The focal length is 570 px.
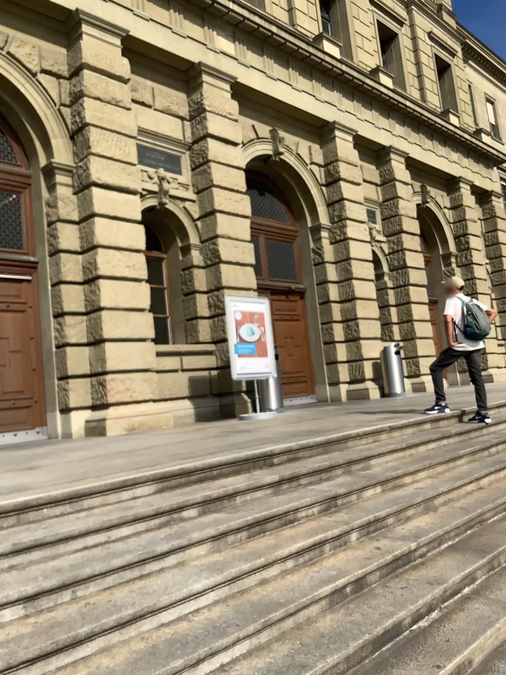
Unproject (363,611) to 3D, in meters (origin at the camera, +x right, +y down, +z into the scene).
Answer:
(0.58, 1.46, 2.94)

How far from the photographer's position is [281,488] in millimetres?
4133

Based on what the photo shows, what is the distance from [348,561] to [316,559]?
19 centimetres

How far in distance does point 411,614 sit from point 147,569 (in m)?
1.39

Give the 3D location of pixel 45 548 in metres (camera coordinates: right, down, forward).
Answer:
(-1.04, 1.10, 2.85)

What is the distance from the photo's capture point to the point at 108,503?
3.42 metres

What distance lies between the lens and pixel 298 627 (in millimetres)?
2760

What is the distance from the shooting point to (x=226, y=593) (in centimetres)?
285

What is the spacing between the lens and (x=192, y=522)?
3291 mm

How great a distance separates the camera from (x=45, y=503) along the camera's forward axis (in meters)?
3.30

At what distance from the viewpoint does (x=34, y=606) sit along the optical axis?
8.09ft

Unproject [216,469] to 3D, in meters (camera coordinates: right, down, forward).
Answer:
(-0.27, 1.03, 4.22)

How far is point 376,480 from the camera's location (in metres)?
4.53

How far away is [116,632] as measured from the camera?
245cm
